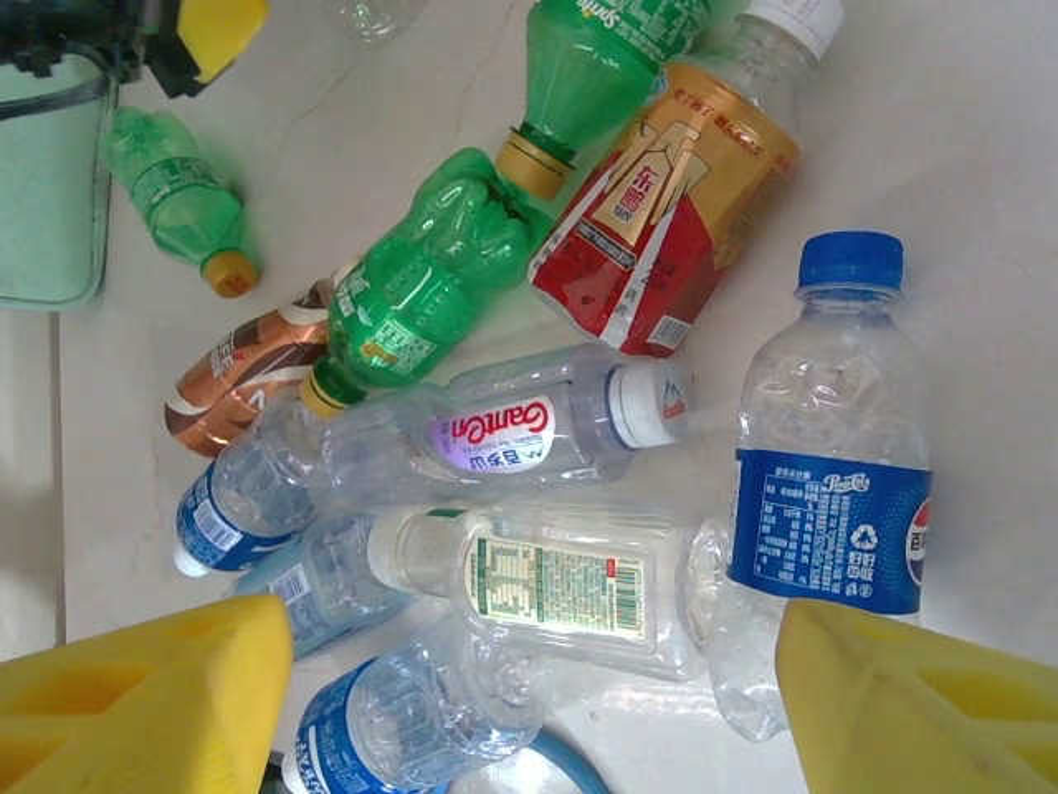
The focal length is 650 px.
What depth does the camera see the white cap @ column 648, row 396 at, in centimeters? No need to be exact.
The white cap @ column 648, row 396 sits about 23 cm away.
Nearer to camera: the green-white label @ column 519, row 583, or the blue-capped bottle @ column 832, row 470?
The blue-capped bottle is closer.
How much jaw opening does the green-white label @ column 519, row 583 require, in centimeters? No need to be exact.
Maybe 3 cm.
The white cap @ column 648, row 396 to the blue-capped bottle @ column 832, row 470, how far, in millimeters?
The distance is about 67 mm.
